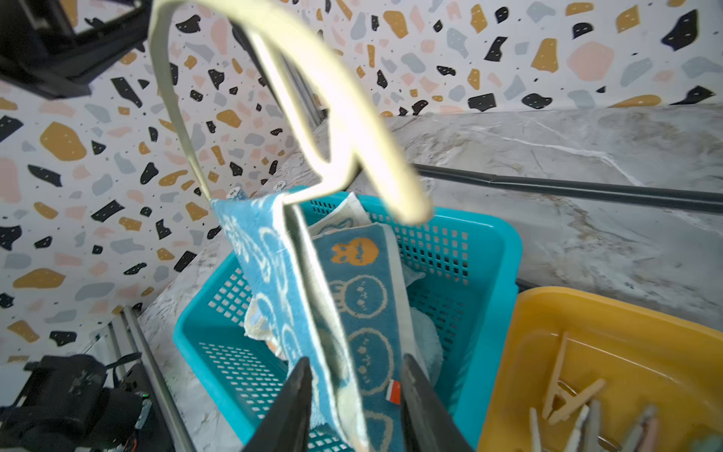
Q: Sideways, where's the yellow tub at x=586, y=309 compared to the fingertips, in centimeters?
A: 19.8 centimeters to the right
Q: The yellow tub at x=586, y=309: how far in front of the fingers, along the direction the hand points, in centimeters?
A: 10.4 centimeters
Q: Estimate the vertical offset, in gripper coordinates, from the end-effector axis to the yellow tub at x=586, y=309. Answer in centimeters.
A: 7.1 centimeters down
